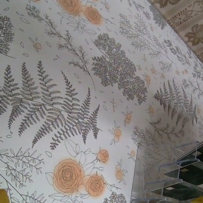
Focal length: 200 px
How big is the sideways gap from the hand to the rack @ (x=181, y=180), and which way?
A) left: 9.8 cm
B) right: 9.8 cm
B)
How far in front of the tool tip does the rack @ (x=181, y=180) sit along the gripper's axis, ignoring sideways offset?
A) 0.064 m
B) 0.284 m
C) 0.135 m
C)
